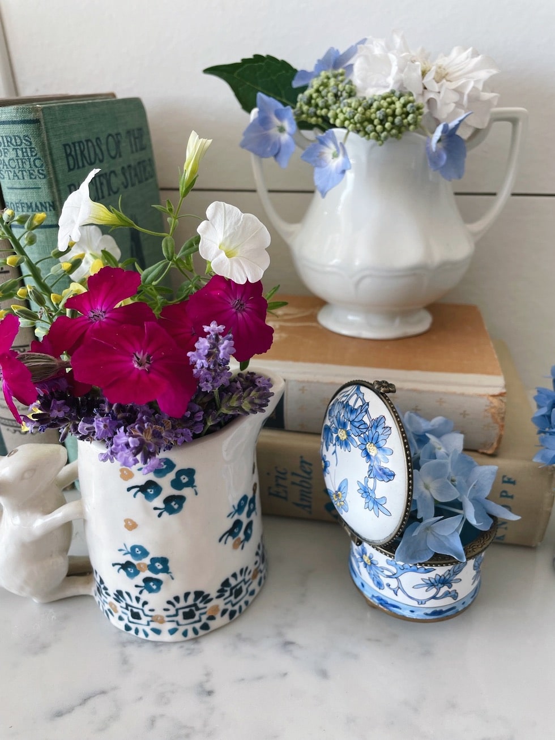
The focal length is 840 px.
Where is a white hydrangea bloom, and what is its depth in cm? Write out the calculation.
Position in the image: (429, 78)
Endpoints: (354, 58), (497, 99)
Size in pixels = sqrt((497 - 354)**2 + (99 - 58)**2) = 149 px
True size ~ 7.5 cm
Depth = focal length * true size / size in pixels = 840 * 7.5 / 149 = 42.3 cm
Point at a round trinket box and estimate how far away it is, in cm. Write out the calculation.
Position in the image: (388, 509)
Endpoints: (339, 389), (434, 620)
Size in pixels = sqrt((434 - 339)**2 + (620 - 389)**2) = 250 px
True size ~ 11.4 cm
Depth = focal length * true size / size in pixels = 840 * 11.4 / 250 = 38.3 cm
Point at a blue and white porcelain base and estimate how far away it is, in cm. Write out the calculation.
Position in the image: (418, 581)
Endpoints: (354, 581), (480, 580)
Size in pixels = sqrt((480 - 354)**2 + (581 - 580)**2) = 126 px
True size ~ 5.8 cm
Depth = focal length * true size / size in pixels = 840 * 5.8 / 126 = 38.7 cm
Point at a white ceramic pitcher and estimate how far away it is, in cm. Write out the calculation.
Position in the image: (387, 234)
Endpoints: (318, 315), (525, 110)
Size in pixels = sqrt((525 - 318)**2 + (315 - 110)**2) = 291 px
True size ~ 16.1 cm
Depth = focal length * true size / size in pixels = 840 * 16.1 / 291 = 46.5 cm
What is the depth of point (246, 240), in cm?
33.0
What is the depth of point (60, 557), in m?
0.405
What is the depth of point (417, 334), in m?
0.504
